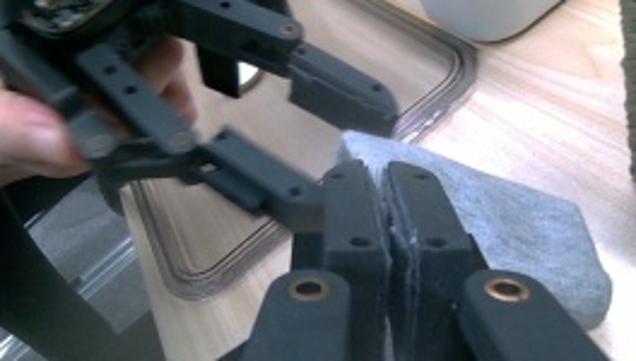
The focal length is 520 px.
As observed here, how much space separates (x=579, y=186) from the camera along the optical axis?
0.202 metres

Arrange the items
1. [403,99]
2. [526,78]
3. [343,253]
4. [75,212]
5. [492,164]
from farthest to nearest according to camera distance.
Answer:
1. [75,212]
2. [403,99]
3. [526,78]
4. [492,164]
5. [343,253]

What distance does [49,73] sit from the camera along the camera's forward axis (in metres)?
0.156

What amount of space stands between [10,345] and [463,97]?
1.559 meters

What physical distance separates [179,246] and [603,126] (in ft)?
0.712

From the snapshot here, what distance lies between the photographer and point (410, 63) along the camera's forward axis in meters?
0.292

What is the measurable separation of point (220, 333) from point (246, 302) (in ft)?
0.060

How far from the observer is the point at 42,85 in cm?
15.5

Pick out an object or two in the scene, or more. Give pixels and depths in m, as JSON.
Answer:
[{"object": "sock", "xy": [531, 234], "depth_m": 0.131}]

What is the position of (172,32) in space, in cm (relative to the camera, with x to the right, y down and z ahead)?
(-5.2, -5.3, 18.7)

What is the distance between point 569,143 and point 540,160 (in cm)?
1.4

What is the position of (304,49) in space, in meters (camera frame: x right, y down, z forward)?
(-0.004, -0.044, 0.175)

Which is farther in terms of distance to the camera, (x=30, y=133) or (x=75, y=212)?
(x=75, y=212)

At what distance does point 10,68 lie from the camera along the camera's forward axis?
0.162m

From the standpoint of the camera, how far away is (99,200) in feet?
5.469

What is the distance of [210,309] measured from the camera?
9.99 inches

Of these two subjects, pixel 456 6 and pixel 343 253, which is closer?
pixel 343 253

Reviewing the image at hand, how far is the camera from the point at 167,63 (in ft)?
0.673
